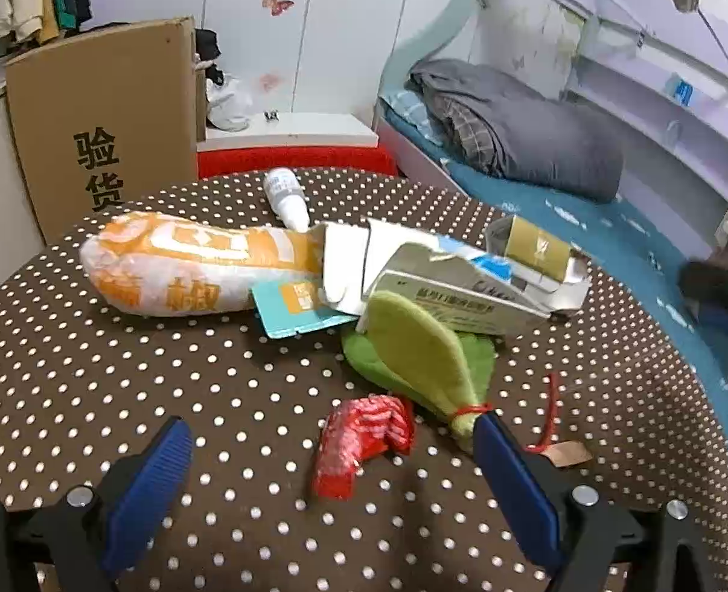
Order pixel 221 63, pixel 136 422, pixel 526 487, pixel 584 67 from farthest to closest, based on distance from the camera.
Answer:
pixel 584 67 → pixel 221 63 → pixel 136 422 → pixel 526 487

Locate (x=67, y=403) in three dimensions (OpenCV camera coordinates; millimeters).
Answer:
(-134, 48, 124)

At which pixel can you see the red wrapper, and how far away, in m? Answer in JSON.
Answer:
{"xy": [363, 444], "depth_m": 0.128}

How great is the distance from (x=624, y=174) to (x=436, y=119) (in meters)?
1.149

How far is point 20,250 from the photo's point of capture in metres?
0.609

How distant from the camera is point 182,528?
10.4 centimetres

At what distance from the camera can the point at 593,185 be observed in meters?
1.283

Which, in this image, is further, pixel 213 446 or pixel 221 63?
pixel 221 63

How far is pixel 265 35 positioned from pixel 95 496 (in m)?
1.574

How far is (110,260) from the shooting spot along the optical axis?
5.19 inches

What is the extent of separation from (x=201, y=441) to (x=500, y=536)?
132 millimetres

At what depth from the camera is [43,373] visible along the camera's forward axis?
12.9cm

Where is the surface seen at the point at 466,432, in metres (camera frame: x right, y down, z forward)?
(0.044, 0.056, 0.143)

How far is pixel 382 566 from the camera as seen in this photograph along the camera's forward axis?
110mm

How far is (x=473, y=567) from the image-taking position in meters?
0.113

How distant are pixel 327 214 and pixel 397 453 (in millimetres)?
179

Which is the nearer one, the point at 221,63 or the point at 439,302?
the point at 439,302

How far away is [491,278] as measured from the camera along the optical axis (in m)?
0.164
